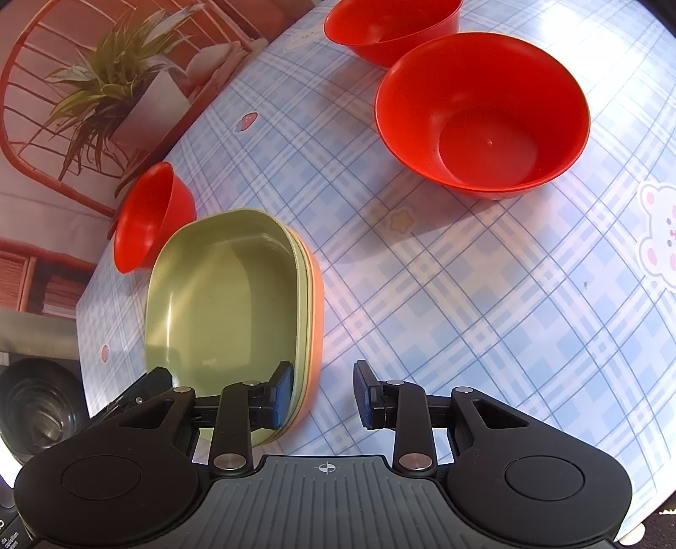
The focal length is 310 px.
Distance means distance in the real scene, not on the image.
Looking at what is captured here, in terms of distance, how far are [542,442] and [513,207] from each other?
0.145 meters

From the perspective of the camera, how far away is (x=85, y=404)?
988 mm

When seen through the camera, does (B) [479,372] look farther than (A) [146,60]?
No

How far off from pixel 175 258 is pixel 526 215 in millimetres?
247

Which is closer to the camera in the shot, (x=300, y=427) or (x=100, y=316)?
(x=300, y=427)

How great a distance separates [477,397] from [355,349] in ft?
0.372

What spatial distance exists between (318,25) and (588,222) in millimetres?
356

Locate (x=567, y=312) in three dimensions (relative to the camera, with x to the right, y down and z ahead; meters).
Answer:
(0.129, 0.010, 0.132)

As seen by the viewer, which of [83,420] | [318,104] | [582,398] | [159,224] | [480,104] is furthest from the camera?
[83,420]

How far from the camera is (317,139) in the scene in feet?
0.777

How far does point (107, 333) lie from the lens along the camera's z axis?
0.371 m

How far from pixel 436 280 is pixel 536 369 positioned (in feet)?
0.252

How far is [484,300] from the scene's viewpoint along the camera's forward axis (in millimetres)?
157

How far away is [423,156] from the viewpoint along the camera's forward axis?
0.165m

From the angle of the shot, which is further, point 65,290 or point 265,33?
point 65,290

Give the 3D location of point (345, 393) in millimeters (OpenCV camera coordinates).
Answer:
(13, 61, 189)

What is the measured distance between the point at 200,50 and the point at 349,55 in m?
0.299

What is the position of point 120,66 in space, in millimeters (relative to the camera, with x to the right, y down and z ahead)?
(-302, -338, 300)

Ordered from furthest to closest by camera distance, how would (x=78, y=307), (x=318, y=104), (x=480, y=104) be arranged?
(x=78, y=307)
(x=318, y=104)
(x=480, y=104)

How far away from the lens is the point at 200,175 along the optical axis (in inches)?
12.32

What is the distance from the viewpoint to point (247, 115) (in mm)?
294

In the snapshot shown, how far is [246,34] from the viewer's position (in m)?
0.381

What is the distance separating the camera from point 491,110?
16.2 centimetres
